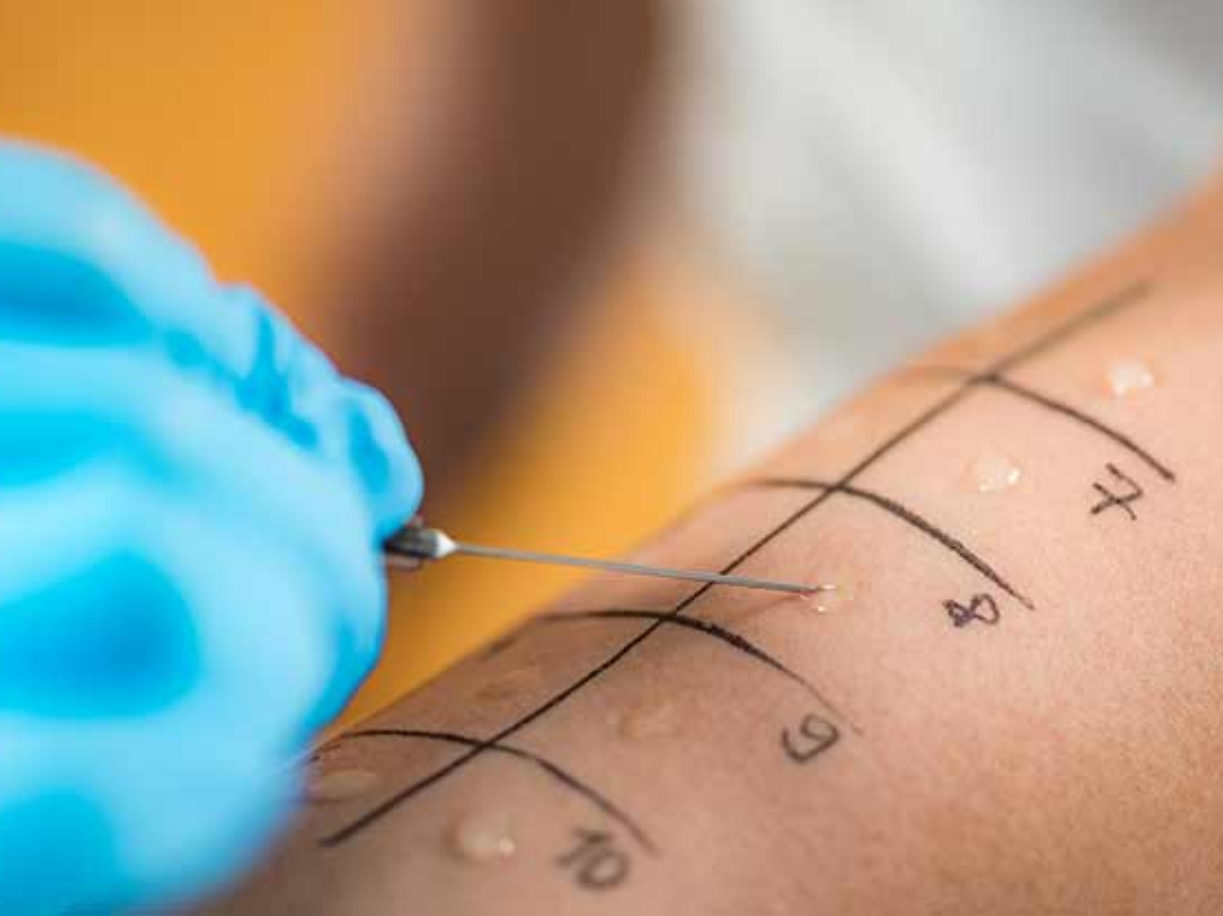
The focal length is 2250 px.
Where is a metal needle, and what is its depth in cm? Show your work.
Position in the image: (443, 547)
Edges: (390, 543), (832, 587)
Span in the image = √((832 - 390)² + (587 - 543)²) = 444 px
Real span ≈ 3.6 cm
Distance = focal length · real span / span in the image = 2250 · 3.6 / 444 = 18.2 cm
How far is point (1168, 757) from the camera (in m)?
0.18
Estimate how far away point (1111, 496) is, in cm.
19.1
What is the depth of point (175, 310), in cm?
16.2
